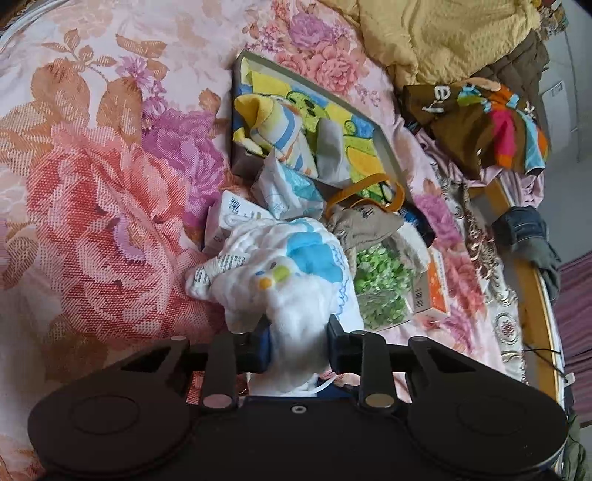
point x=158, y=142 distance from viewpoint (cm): 19.0
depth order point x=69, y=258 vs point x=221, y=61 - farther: point x=221, y=61
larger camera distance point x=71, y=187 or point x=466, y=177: point x=466, y=177
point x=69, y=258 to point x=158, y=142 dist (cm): 12.3
